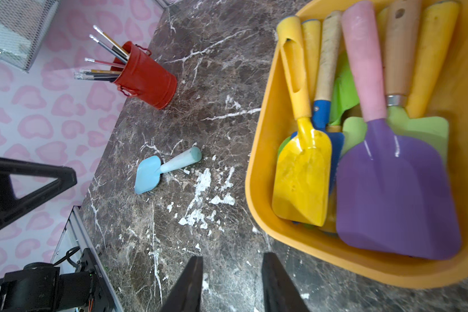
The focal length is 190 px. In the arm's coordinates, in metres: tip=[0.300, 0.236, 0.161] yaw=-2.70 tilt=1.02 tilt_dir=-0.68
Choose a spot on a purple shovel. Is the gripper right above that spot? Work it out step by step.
Purple shovel: pixel (396, 215)
Where the gripper would land: (309, 257)
Error right in the picture ~ 0.079 m
Error up in the picture ~ 0.029 m
Picture right, in the arm's axes = (cos(yaw), sin(yaw)) = (cos(-2.70), sin(-2.70)) = (-0.904, -0.427)
Picture up, in the arm's axes = (-sin(yaw), cos(yaw)) = (0.427, -0.904)
Move = error right * picture right + error up * picture up = 0.079 * (-0.904, -0.427) + 0.029 * (0.427, -0.904) = (-0.059, -0.060) m
New position = tip + move = (0.300, 0.236) + (-0.059, -0.060) = (0.241, 0.176) m
Length of the move = sqrt((-0.059)**2 + (-0.060)**2) = 0.084 m
Lined up (within 0.02 m)? 0.084 >= 0.02, so no
